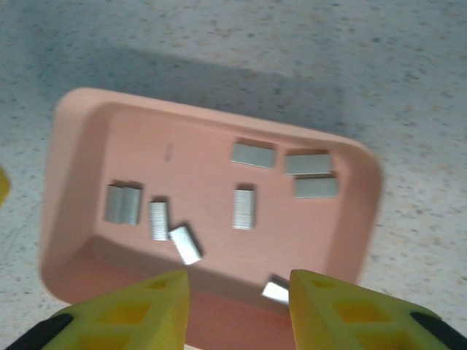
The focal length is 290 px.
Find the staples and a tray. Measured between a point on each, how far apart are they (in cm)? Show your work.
Staples: pixel (243, 208), depth ≈ 19.0 cm
Tray: pixel (80, 146), depth ≈ 19.2 cm
Offset in the image plane ≈ 11.8 cm
Depth offset = 19.2 - 19.0 = 0.2 cm
Distance = √(offset in the image plane² + depth offset²) = √(11.8² + 0.2²) = 11.8 cm
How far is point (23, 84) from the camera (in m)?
0.21
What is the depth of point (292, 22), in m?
0.17
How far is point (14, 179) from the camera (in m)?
0.22
